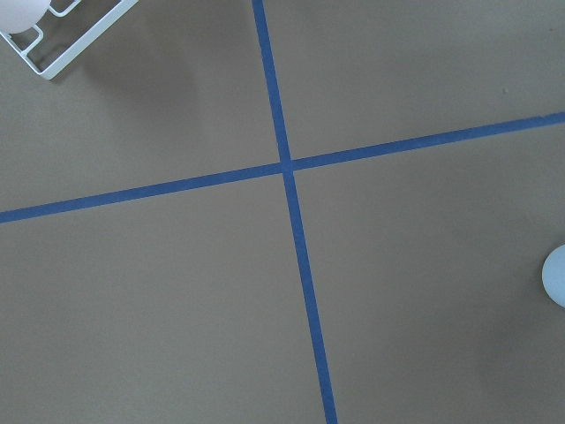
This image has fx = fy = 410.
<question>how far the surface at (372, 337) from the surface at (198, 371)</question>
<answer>Best guess: 6.3 inches.</answer>
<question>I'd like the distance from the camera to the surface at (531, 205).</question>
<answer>The surface at (531, 205) sits about 14.3 inches away.</answer>
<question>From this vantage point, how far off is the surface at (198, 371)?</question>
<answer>Approximately 14.5 inches.</answer>
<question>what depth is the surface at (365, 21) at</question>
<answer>14.7 inches, roughly.</answer>
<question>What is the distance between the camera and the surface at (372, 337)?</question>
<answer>I'd say 14.4 inches.</answer>
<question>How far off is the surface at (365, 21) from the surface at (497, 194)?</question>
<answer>Estimated: 7.7 inches.</answer>
